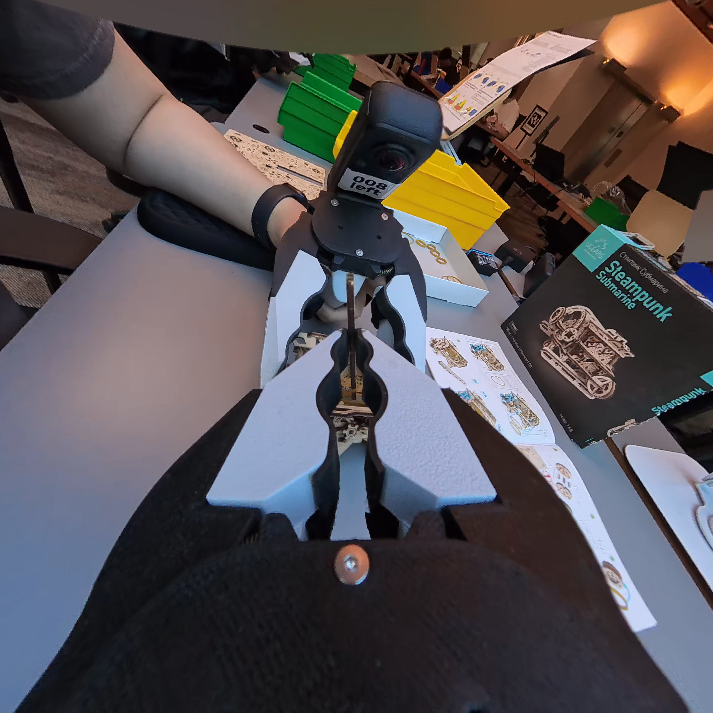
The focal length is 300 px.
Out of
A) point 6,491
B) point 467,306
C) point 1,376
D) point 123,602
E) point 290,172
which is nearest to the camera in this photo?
point 123,602

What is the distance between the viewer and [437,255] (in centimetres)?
54.3

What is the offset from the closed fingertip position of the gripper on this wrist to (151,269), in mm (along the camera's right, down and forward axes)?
(-189, -68, 125)

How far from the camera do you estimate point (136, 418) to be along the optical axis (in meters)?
0.196

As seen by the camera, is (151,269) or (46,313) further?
(151,269)

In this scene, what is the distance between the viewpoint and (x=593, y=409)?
33.3 centimetres

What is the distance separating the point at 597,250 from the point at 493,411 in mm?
225

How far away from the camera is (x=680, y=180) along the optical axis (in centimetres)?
148.9

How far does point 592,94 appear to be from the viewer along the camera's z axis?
4949mm

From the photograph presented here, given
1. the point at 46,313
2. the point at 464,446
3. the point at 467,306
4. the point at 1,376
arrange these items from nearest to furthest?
1. the point at 464,446
2. the point at 1,376
3. the point at 46,313
4. the point at 467,306

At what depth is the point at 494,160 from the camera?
109.75 inches

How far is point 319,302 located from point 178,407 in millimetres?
124

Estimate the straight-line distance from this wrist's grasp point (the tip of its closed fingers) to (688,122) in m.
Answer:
7.411

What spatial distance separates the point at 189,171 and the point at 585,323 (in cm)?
46.4

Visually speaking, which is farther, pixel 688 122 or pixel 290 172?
pixel 688 122

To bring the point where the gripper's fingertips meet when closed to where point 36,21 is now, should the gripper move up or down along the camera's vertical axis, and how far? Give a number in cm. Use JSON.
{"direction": "up", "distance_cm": 23.0}

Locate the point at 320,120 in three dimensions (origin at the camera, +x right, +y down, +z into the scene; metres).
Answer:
(-0.073, -0.482, 0.612)

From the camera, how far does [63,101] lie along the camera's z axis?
0.847ft

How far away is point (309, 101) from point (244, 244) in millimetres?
465

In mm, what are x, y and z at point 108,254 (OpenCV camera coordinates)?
(-224, -92, 271)

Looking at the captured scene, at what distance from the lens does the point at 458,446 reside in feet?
0.249

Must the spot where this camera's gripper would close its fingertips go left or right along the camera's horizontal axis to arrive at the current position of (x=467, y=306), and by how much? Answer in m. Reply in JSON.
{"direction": "right", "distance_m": 0.175}

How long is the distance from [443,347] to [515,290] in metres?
0.306

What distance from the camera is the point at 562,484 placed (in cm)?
29.3

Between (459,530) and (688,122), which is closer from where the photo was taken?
(459,530)

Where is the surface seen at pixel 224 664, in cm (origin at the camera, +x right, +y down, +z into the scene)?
(-1.8, 4.1, 4.0)

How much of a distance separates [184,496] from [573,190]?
2.957 m
